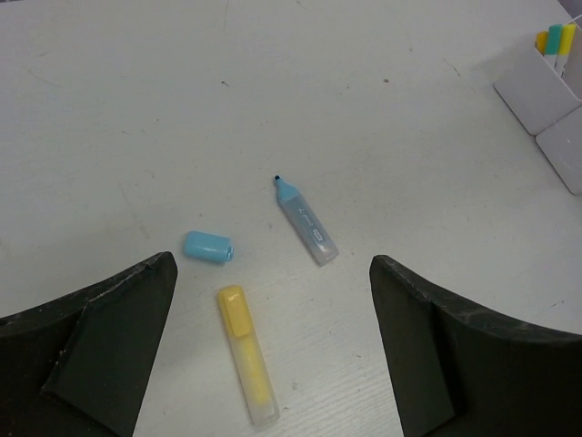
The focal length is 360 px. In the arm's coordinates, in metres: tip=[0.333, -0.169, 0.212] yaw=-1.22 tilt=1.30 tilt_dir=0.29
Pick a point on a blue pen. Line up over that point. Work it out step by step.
Blue pen: pixel (297, 211)
Going straight down, the gripper lands at: (239, 320)
Offset right in the picture ≈ 0.053 m
Offset up in the picture ≈ 0.107 m
Picture right, in the arm's axes = (cos(yaw), sin(yaw)) = (cos(-1.22), sin(-1.22)) = (0.344, -0.939)
Picture up, in the arm's axes = (-sin(yaw), cos(yaw)) = (0.939, 0.344)
Move = offset right · picture right + offset up · picture up = 0.053 · (0.344, -0.939) + 0.107 · (0.939, 0.344) = (0.119, -0.013) m
Goal = tip + move = (0.333, -0.169) + (0.119, -0.013) = (0.452, -0.182) m
Length of the move = √(0.119² + (-0.013)²) = 0.120 m
Lined up already (within 0.02 m)? 0.120 ≥ 0.02, so no
